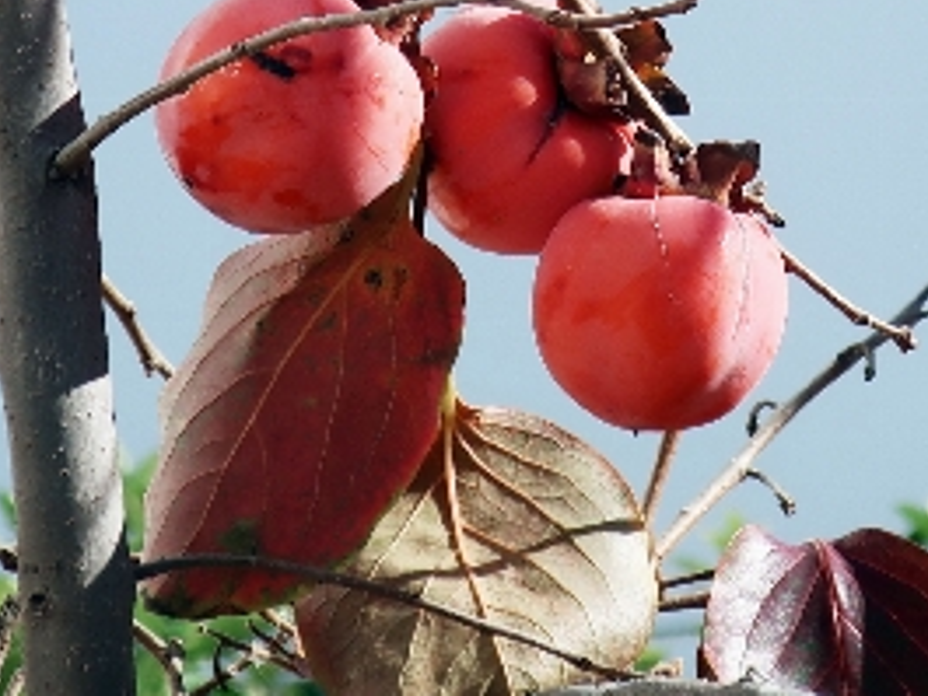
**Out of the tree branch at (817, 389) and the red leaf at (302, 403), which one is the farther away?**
the tree branch

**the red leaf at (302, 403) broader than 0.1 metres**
nope

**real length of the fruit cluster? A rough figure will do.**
0.18 metres

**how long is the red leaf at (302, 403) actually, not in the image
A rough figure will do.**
0.13 metres

